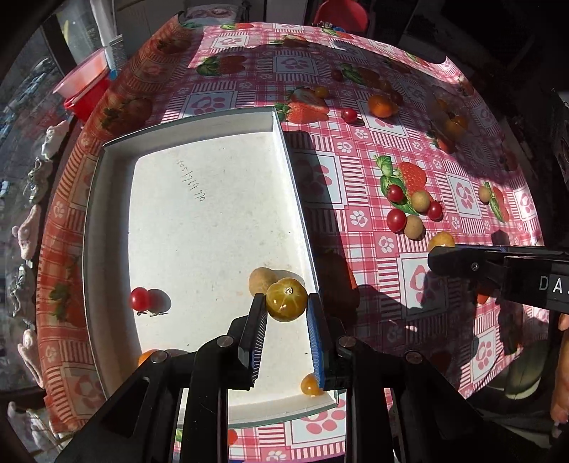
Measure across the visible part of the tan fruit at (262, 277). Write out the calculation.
Real size ~ 2.4 cm
Edge pixels: (250, 292), (270, 269)
Size in the image = sqrt((270 - 250)**2 + (292 - 269)**2) = 30 px
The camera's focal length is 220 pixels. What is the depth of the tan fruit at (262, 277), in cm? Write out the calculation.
Depth = focal length * real size / size in the image = 220 * 2.4 / 30 = 17.6 cm
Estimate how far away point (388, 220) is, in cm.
21.1
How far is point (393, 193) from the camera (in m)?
0.215
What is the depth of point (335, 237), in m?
0.210
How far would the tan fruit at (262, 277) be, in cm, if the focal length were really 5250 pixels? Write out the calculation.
Depth = focal length * real size / size in the image = 5250 * 2.4 / 30 = 420.0 cm
